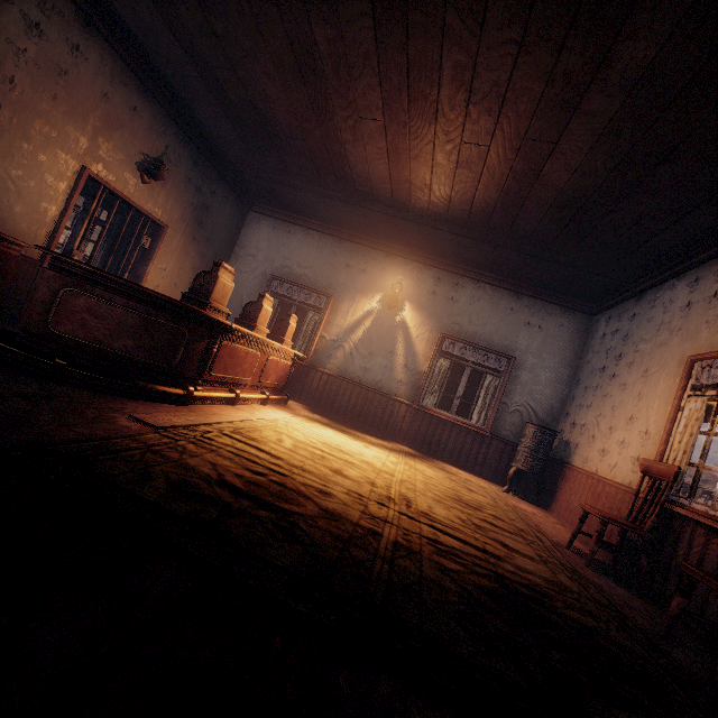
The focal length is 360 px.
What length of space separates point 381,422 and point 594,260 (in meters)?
4.66

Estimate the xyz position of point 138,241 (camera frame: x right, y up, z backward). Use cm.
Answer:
(-369, 196, -602)

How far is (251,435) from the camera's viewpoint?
3.39m

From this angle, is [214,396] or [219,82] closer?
[214,396]

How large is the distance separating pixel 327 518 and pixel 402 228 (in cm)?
602

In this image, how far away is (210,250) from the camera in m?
7.73

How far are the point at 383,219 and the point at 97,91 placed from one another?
14.8 feet

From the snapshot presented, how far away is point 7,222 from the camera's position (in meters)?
4.24

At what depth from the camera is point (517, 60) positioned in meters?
3.09

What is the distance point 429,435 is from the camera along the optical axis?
727 cm

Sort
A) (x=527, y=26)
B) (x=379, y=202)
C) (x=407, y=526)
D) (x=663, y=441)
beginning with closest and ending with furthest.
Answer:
(x=407, y=526) → (x=527, y=26) → (x=663, y=441) → (x=379, y=202)

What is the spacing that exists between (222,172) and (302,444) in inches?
238

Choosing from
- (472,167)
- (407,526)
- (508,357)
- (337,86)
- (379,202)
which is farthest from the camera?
(508,357)

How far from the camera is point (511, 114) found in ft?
11.9

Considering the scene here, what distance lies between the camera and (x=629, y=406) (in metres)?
4.85

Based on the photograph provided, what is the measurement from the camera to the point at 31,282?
4.66m

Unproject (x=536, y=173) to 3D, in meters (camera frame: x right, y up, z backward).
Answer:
(2.12, 2.21, -4.27)

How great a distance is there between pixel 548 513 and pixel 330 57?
6865 mm

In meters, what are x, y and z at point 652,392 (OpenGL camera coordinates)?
(3.67, -0.41, -4.50)

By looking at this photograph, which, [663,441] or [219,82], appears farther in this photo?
[219,82]

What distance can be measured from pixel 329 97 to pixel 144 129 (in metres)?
3.09

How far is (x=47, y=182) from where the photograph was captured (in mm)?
4477

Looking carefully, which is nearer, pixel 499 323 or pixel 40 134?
pixel 40 134
